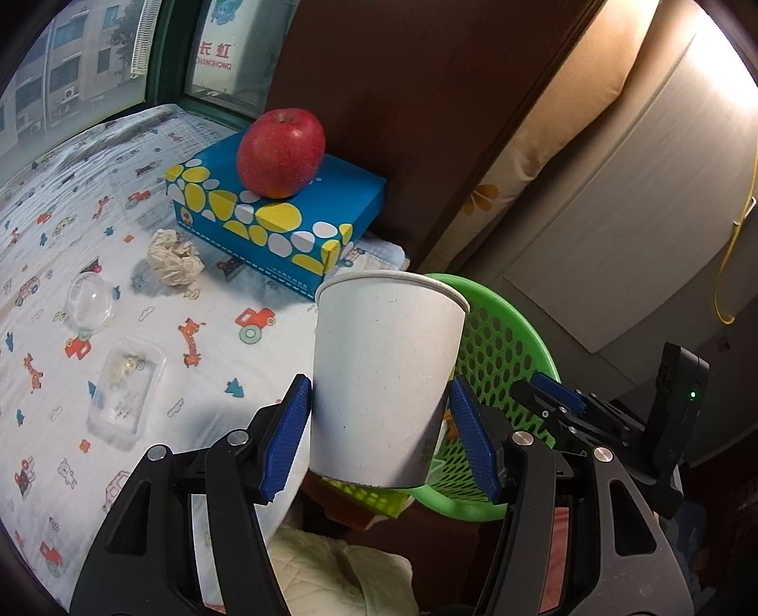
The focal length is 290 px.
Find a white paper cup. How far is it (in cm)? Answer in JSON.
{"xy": [386, 379], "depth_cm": 10.5}
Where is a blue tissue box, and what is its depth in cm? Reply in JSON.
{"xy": [280, 223], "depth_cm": 24.0}
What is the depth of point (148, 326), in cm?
22.3
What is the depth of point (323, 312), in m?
0.125
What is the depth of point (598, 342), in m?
0.617
